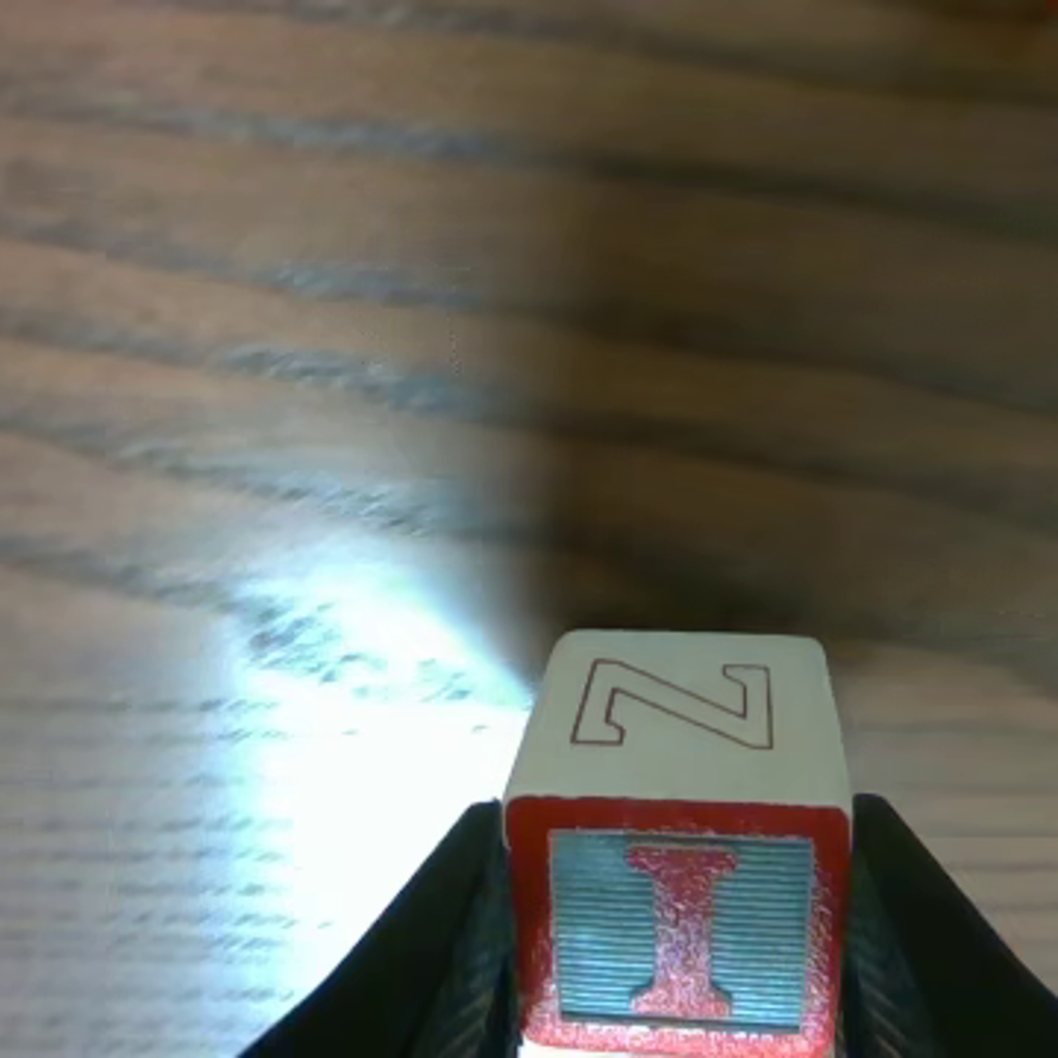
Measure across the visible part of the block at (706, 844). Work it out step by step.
Actual size: about 2.9 cm
Edge pixels: (509, 844), (847, 844)
Size in pixels = 847 - 509 = 338 px
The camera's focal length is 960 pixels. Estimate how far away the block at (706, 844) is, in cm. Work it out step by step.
Distance = focal length * actual size / size in pixels = 960 * 2.9 / 338 = 8.2 cm
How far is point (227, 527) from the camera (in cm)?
10.8
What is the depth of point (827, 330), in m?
0.10
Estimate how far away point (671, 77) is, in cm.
9.8
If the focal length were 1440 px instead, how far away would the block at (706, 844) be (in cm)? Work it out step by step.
Distance = focal length * actual size / size in pixels = 1440 * 2.9 / 338 = 12.4 cm
